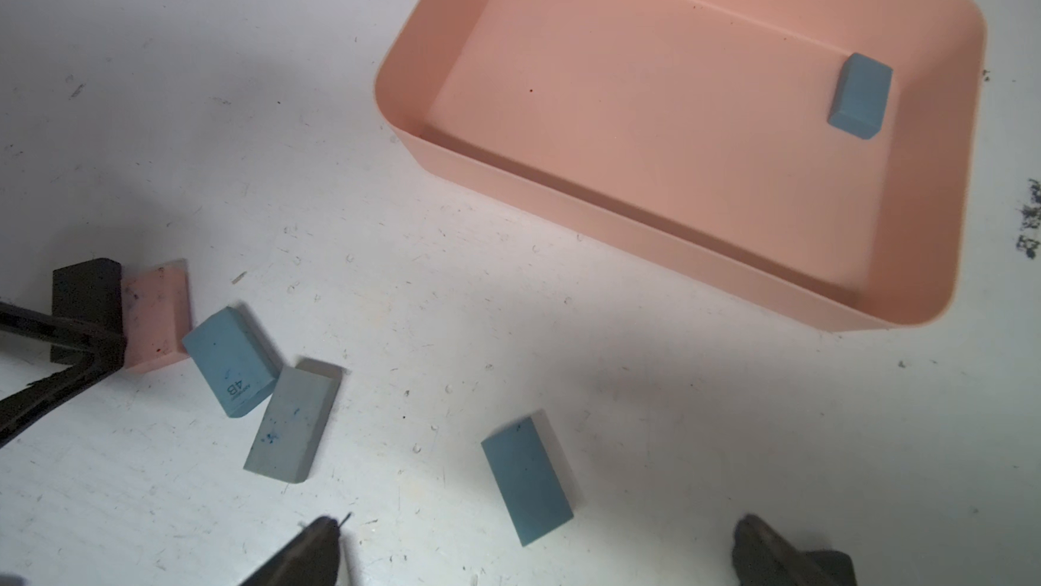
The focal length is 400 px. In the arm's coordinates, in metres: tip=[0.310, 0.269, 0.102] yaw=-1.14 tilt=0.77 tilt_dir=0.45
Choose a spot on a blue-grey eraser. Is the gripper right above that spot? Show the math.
Blue-grey eraser: pixel (294, 421)
Where the gripper would land: (542, 497)
Offset right in the picture ≈ -0.111 m
Offset up in the picture ≈ 0.028 m
Picture right, in the arm's axes = (cos(yaw), sin(yaw)) = (cos(-1.14), sin(-1.14)) = (0.418, -0.909)
Picture up, in the arm's axes = (-sin(yaw), cos(yaw)) = (0.909, 0.418)
Move = offset right × picture right + offset up × picture up = -0.111 × (0.418, -0.909) + 0.028 × (0.909, 0.418) = (-0.021, 0.113) m
New position = tip + move = (0.310, 0.269) + (-0.021, 0.113) = (0.289, 0.382) m
Length of the move = √((-0.021)² + 0.113²) = 0.115 m
Lined up (within 0.02 m)? 0.115 ≥ 0.02, so no
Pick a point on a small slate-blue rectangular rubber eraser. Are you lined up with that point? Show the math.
Small slate-blue rectangular rubber eraser: pixel (527, 480)
Where the gripper would land: (542, 497)
Offset right in the picture ≈ -0.007 m
Offset up in the picture ≈ 0.006 m
Picture right, in the arm's axes = (cos(yaw), sin(yaw)) = (cos(-1.14), sin(-1.14)) = (0.418, -0.909)
Picture up, in the arm's axes = (-sin(yaw), cos(yaw)) = (0.909, 0.418)
Move = offset right × picture right + offset up × picture up = -0.007 × (0.418, -0.909) + 0.006 × (0.909, 0.418) = (0.003, 0.009) m
New position = tip + move = (0.310, 0.269) + (0.003, 0.009) = (0.313, 0.278) m
Length of the move = √(0.003² + 0.009²) = 0.009 m
Lined up (within 0.02 m)? 0.009 < 0.02, so yes
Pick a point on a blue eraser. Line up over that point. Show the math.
Blue eraser: pixel (223, 347)
Where the gripper would land: (542, 497)
Offset right in the picture ≈ -0.150 m
Offset up in the picture ≈ 0.059 m
Picture right, in the arm's axes = (cos(yaw), sin(yaw)) = (cos(-1.14), sin(-1.14)) = (0.418, -0.909)
Picture up, in the arm's axes = (-sin(yaw), cos(yaw)) = (0.909, 0.418)
Move = offset right × picture right + offset up × picture up = -0.150 × (0.418, -0.909) + 0.059 × (0.909, 0.418) = (-0.009, 0.161) m
New position = tip + move = (0.310, 0.269) + (-0.009, 0.161) = (0.301, 0.430) m
Length of the move = √((-0.009)² + 0.161²) = 0.161 m
Already lined up (within 0.02 m)? 0.161 ≥ 0.02, so no
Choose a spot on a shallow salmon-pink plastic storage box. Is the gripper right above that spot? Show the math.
Shallow salmon-pink plastic storage box: pixel (618, 93)
Where the gripper would land: (542, 497)
Offset right in the picture ≈ 0.044 m
Offset up in the picture ≈ 0.203 m
Picture right, in the arm's axes = (cos(yaw), sin(yaw)) = (cos(-1.14), sin(-1.14)) = (0.418, -0.909)
Picture up, in the arm's axes = (-sin(yaw), cos(yaw)) = (0.909, 0.418)
Move = offset right × picture right + offset up × picture up = 0.044 × (0.418, -0.909) + 0.203 × (0.909, 0.418) = (0.203, 0.045) m
New position = tip + move = (0.310, 0.269) + (0.203, 0.045) = (0.513, 0.314) m
Length of the move = √(0.203² + 0.045²) = 0.208 m
Lined up (within 0.02 m)? 0.208 ≥ 0.02, so no
